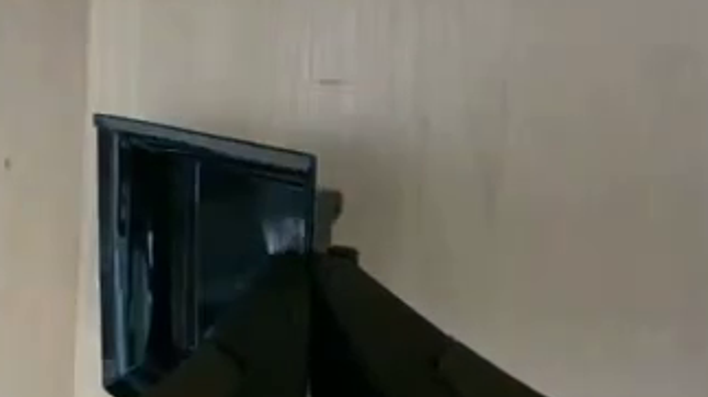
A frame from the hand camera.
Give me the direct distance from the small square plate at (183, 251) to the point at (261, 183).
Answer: 0.9 inches
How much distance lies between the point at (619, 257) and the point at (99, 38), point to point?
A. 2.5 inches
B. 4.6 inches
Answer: B.
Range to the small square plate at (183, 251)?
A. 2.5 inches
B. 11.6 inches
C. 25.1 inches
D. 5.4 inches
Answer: D.
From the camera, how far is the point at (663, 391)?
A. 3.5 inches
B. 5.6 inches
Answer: B.
